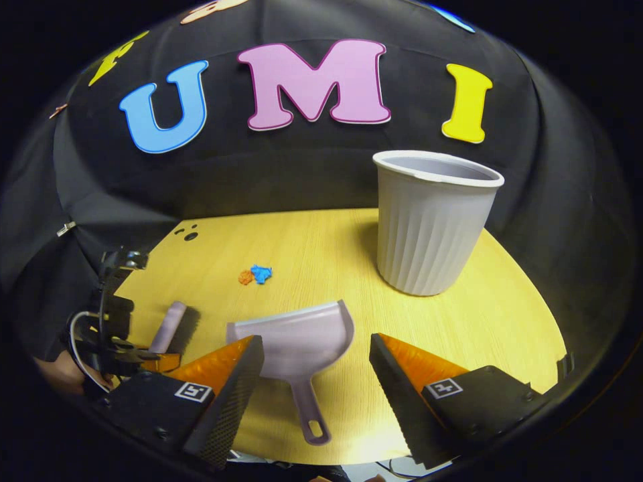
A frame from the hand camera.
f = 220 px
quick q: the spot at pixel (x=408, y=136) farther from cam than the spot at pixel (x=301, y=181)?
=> no
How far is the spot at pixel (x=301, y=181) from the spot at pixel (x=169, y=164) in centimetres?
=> 45 centimeters
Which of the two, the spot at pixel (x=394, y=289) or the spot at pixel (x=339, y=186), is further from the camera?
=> the spot at pixel (x=339, y=186)
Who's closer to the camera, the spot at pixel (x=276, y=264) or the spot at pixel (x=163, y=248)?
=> the spot at pixel (x=276, y=264)
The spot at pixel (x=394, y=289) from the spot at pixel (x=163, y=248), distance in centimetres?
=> 69 centimeters
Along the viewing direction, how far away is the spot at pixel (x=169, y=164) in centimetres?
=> 53 centimeters
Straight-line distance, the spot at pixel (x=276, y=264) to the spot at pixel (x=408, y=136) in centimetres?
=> 52 centimeters
